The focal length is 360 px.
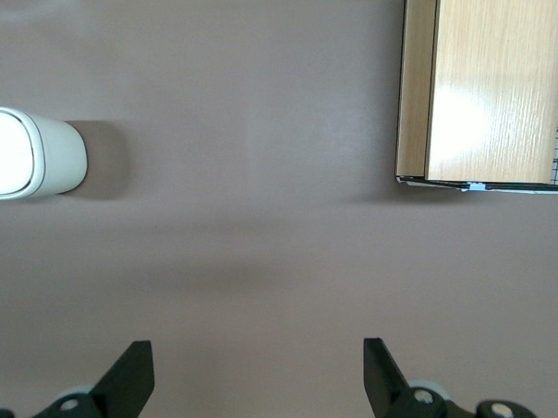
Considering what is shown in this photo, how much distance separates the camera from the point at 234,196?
0.623 m

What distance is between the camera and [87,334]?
66.6 cm

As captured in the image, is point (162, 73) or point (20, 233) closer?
point (162, 73)

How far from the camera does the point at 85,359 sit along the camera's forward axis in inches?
26.43

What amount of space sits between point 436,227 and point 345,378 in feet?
1.059

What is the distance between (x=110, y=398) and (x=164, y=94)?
0.581 meters

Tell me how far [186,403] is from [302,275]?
0.337m

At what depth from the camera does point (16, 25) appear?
60.9cm

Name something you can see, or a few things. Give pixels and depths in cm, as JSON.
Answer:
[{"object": "can", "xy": [36, 153], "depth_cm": 49.9}]

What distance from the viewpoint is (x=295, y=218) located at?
62.1 centimetres

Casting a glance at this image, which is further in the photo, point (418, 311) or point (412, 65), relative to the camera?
point (418, 311)

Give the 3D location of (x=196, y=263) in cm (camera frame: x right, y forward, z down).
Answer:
(-14.8, 64.0, 9.8)

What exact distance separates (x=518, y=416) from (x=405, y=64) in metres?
0.576

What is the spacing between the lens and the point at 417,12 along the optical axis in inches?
21.54

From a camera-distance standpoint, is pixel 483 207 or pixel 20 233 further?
pixel 20 233

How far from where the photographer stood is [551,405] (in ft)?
2.084

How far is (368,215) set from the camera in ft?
2.014

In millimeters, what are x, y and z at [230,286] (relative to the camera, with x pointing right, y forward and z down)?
(-87, 641, 140)
